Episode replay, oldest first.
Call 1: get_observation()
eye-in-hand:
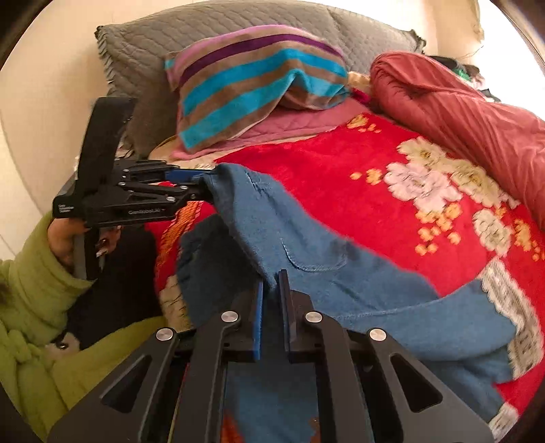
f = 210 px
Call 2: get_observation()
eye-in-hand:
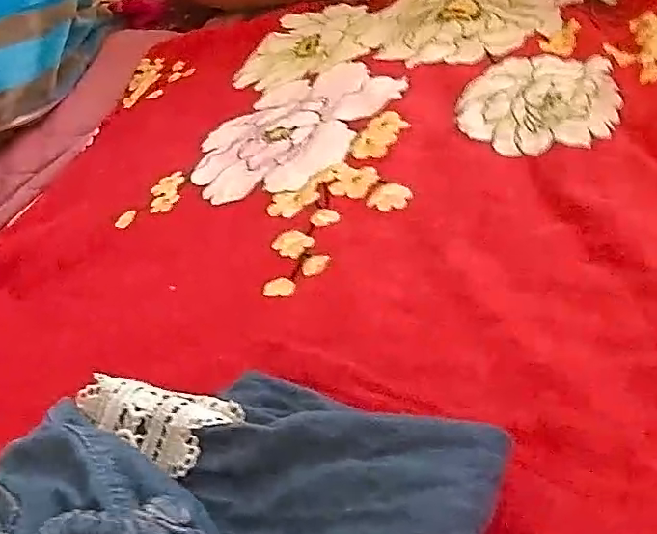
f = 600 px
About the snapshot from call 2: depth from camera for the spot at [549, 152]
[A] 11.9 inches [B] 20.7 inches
A

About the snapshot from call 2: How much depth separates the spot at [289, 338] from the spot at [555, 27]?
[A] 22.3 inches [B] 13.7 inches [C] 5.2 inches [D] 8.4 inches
C

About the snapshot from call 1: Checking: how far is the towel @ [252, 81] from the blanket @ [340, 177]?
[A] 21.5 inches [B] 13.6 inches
B

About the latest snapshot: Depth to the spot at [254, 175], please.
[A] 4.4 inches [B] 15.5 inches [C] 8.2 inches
B

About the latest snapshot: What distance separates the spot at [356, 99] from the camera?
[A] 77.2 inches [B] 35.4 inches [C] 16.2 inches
C

